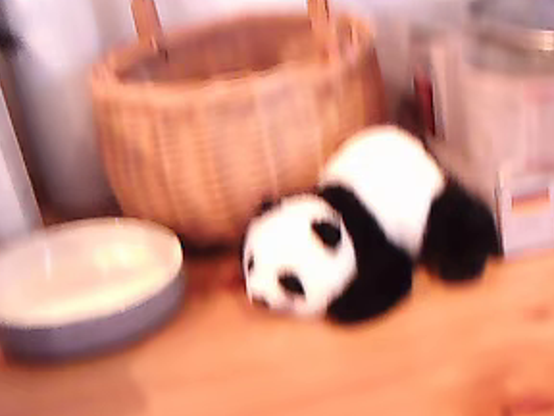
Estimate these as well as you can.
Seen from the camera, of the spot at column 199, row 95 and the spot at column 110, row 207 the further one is the spot at column 110, row 207.
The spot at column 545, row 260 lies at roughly 549mm from the camera.
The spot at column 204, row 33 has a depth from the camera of 716mm.
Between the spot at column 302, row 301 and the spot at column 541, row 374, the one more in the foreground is the spot at column 541, row 374.
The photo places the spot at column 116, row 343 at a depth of 530mm.
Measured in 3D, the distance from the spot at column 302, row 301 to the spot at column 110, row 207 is 246mm.
